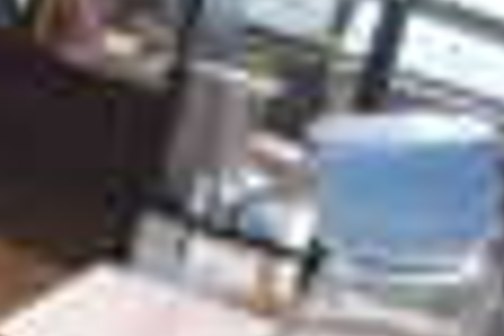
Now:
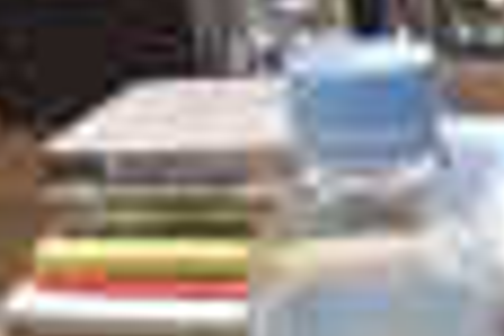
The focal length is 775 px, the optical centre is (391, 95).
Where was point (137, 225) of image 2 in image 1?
out of view
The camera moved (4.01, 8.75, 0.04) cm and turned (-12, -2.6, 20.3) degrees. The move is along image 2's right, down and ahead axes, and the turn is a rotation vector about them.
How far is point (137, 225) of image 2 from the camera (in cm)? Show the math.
Same point in image 1: out of view, so can't triangulate
Depth by eye ≈ 41.2 cm
